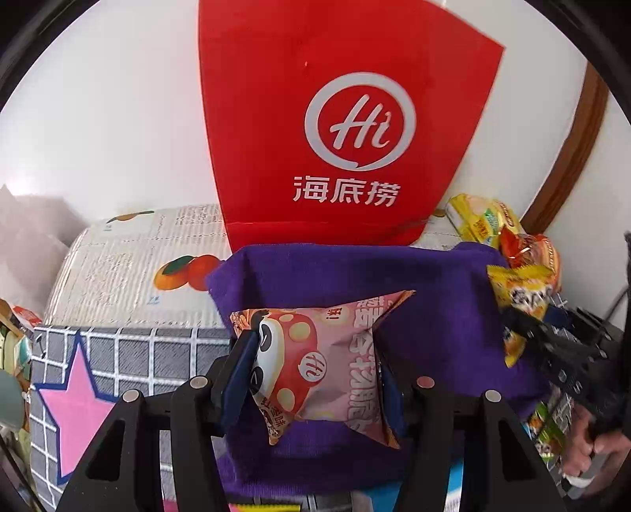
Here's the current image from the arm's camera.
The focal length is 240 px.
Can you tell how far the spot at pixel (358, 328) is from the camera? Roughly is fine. Depth: 0.10m.
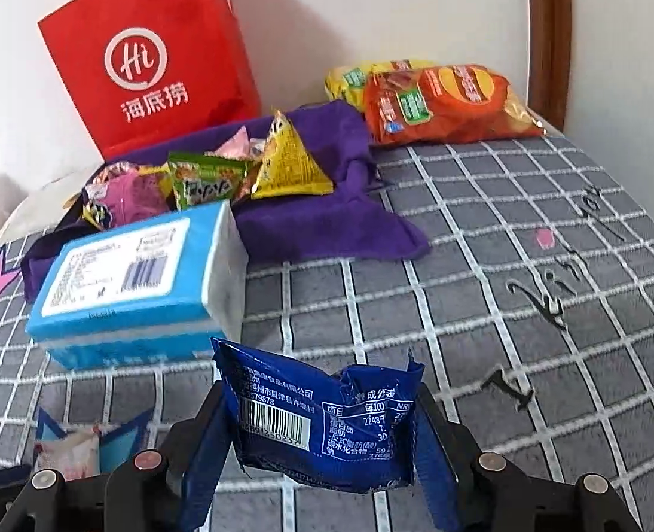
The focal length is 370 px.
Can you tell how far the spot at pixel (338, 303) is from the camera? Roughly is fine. Depth: 0.23m.
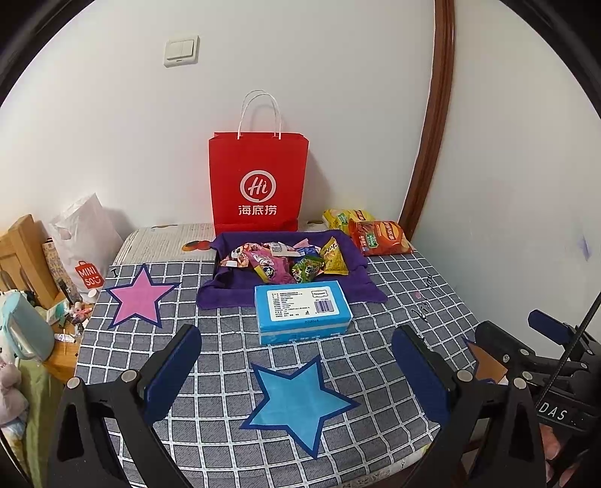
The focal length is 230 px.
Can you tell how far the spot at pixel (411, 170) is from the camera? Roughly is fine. Depth: 0.72m.
